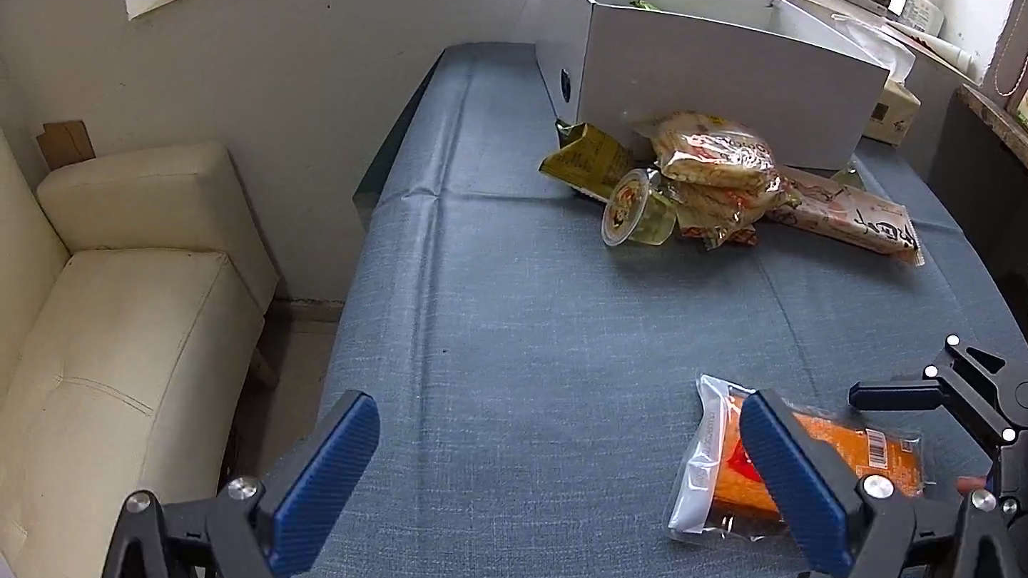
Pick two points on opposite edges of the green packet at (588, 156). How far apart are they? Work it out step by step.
Actual size ≈ 4.2 cm
Opposite edges: (573, 187), (602, 131)
Size in pixels = √((602 − 573)² + (187 − 131)²) = 63 px
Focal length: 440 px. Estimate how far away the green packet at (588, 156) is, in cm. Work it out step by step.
Depth = focal length × actual size / size in pixels = 440 × 4.2 / 63 = 29.3 cm
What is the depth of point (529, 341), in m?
0.213
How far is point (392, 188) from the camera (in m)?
0.285
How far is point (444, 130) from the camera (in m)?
0.333
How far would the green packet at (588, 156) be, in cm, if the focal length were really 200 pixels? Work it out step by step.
Depth = focal length × actual size / size in pixels = 200 × 4.2 / 63 = 13.3 cm
